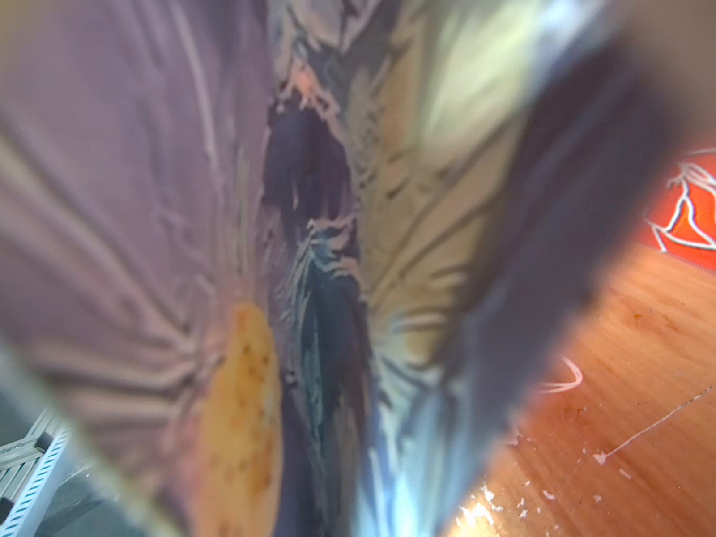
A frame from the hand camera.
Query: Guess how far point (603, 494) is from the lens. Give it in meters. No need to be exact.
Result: 0.36 meters
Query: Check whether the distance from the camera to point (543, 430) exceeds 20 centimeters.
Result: yes
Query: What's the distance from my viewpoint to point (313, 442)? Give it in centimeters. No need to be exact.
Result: 7 centimeters
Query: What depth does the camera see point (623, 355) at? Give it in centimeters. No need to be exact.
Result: 48 centimeters
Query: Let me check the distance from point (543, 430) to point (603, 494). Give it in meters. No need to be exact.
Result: 0.07 meters
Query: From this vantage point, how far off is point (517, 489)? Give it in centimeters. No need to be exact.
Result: 37 centimeters
